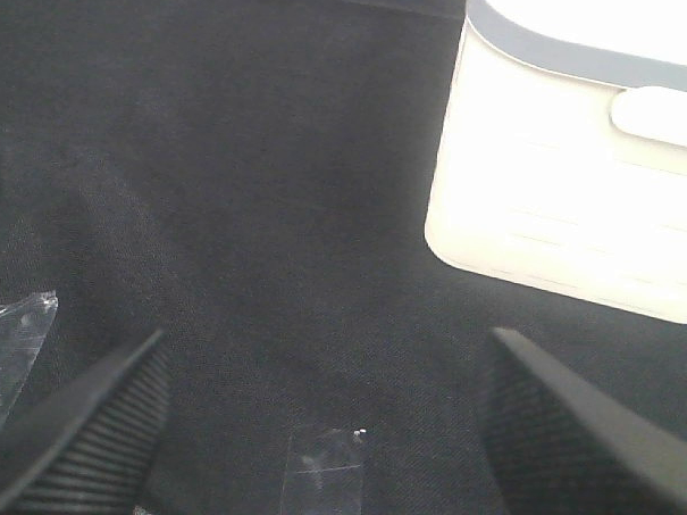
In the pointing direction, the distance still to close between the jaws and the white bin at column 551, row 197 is 0.214 meters.
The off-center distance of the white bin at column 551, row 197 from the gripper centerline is 0.138 meters to the right.
